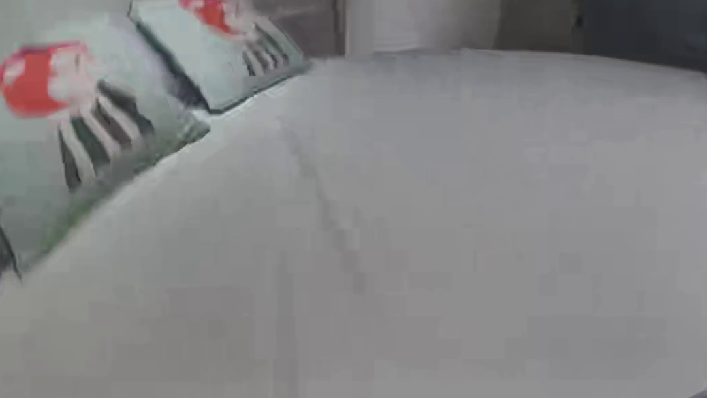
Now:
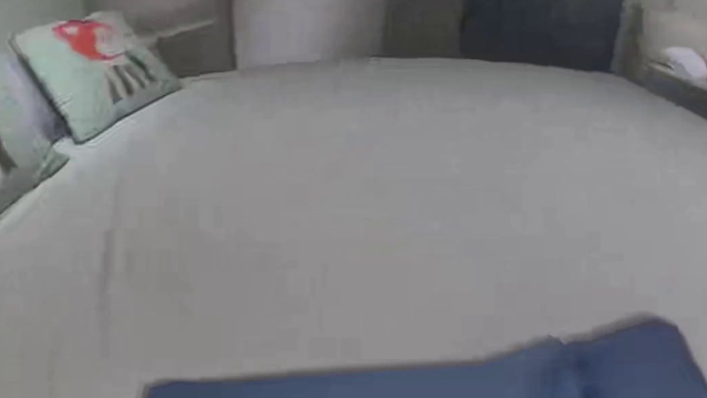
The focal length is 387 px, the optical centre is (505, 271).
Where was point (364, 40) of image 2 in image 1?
[479, 32]
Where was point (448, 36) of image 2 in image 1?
[562, 30]
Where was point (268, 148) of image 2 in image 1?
[464, 131]
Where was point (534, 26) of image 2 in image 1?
[639, 24]
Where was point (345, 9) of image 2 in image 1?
[453, 1]
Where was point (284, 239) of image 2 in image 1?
[542, 220]
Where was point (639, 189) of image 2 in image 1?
out of view
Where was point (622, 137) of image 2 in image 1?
out of view
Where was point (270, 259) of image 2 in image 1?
[539, 237]
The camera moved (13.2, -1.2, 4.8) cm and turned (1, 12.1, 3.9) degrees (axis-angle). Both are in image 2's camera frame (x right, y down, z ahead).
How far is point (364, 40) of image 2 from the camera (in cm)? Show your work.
Match in image 1: (479, 32)
Lens distortion: too large to triangulate
Estimated depth ≈ 219.8 cm
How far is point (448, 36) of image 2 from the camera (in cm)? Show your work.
Match in image 1: (562, 30)
Lens distortion: too large to triangulate
Estimated depth ≈ 161.7 cm
